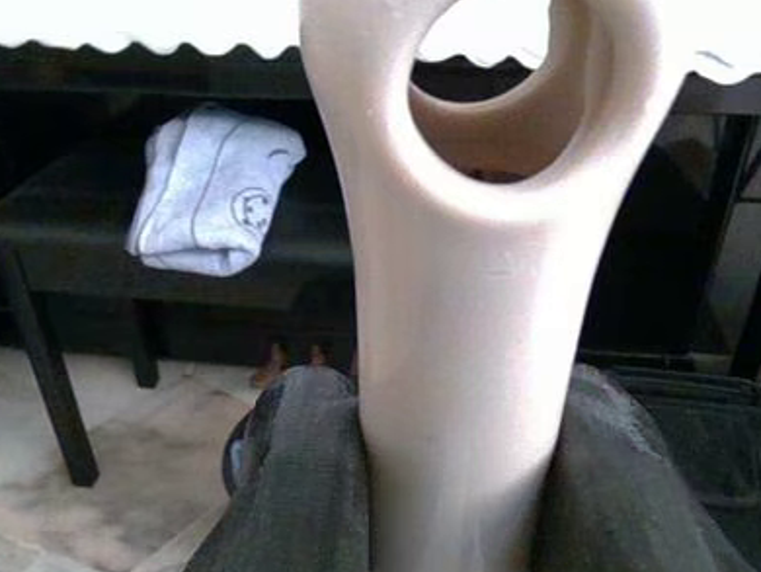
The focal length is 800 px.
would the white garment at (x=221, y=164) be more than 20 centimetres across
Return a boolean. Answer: false
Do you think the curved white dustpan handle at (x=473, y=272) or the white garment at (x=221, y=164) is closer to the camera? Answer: curved white dustpan handle
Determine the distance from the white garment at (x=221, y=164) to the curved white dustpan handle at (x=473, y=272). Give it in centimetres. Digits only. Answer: 88.7
